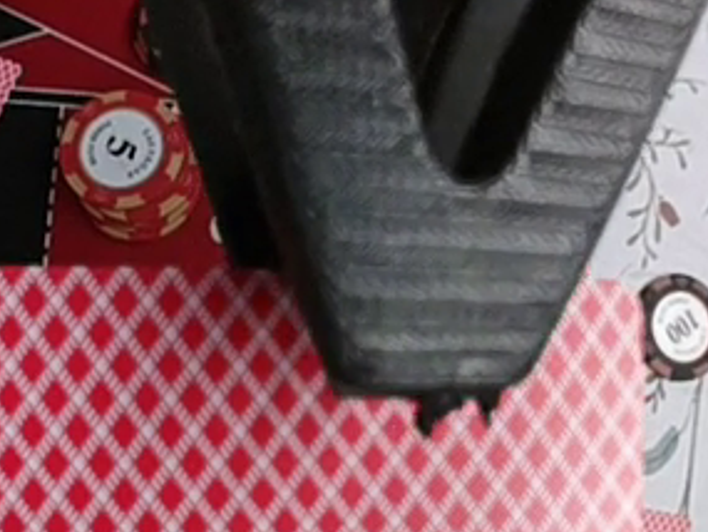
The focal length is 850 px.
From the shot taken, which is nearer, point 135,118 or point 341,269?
point 341,269

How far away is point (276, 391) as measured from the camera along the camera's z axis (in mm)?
72

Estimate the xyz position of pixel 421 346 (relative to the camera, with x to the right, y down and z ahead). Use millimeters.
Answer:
(5, 6, 60)

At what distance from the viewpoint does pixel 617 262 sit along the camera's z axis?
0.299m

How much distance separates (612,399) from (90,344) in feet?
0.158

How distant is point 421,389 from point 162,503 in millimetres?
25

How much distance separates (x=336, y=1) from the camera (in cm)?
5.3

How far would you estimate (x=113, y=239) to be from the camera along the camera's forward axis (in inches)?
10.71

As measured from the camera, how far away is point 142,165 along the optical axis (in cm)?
25.8

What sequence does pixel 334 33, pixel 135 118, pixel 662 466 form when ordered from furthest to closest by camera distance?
1. pixel 662 466
2. pixel 135 118
3. pixel 334 33

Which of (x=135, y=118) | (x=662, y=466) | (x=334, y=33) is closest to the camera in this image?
(x=334, y=33)

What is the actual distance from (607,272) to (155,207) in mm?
159

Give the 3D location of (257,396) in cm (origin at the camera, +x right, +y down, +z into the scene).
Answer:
(-0.8, 1.1, 7.1)

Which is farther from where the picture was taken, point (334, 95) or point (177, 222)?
point (177, 222)

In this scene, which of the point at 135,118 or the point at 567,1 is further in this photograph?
the point at 135,118

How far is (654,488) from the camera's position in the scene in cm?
28.5

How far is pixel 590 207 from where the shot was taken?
6.2 centimetres

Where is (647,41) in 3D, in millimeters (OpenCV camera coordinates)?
(22, -17, 60)

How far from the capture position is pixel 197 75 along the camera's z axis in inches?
2.69

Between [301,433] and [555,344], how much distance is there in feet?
0.082

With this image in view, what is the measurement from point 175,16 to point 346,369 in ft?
0.108

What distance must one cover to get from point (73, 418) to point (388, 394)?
1.07 inches

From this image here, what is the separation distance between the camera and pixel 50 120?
277 millimetres
